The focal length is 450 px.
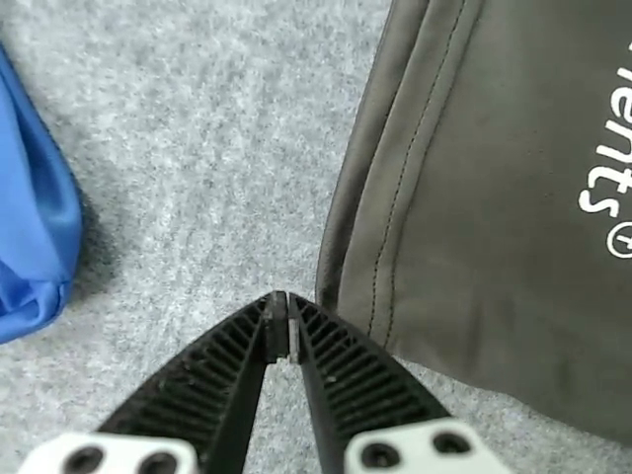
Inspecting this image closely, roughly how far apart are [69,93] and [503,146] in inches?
5.74

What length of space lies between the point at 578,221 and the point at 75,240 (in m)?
0.169

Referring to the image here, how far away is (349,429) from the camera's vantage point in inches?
3.21

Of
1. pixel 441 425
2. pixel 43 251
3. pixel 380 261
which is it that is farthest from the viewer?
pixel 380 261

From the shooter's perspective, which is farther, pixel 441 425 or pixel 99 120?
pixel 99 120

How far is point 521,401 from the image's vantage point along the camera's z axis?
0.566 ft

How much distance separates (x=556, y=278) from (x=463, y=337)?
0.128 ft

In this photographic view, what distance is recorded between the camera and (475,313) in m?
0.165

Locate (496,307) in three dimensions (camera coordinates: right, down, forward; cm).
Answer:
(7.0, 2.8, 16.5)

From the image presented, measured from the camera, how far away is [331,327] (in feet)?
0.376

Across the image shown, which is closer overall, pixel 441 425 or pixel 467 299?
pixel 441 425

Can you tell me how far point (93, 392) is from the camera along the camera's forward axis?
17.1 cm

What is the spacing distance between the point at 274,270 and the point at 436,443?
0.094 meters

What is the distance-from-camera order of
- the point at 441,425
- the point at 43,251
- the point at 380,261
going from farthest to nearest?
1. the point at 380,261
2. the point at 43,251
3. the point at 441,425

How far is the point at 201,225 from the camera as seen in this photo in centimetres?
15.8

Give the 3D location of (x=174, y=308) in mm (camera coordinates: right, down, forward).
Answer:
(-47, 28, 164)

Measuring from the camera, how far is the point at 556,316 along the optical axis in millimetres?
165

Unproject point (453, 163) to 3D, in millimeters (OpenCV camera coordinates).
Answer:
(51, -23, 153)

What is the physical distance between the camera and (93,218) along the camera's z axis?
15.8 centimetres

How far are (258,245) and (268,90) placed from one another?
5.3 cm

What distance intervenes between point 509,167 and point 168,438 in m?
0.133

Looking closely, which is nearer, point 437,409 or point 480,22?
point 437,409

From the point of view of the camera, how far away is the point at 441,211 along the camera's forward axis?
0.157 m
